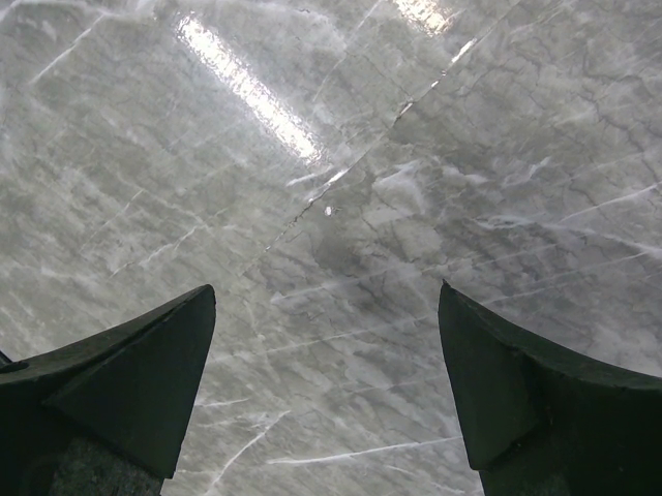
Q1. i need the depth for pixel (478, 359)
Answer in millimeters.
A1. ~105 millimeters

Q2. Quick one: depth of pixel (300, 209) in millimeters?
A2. ~193 millimeters

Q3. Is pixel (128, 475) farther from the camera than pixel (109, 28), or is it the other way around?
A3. Pixel (109, 28)

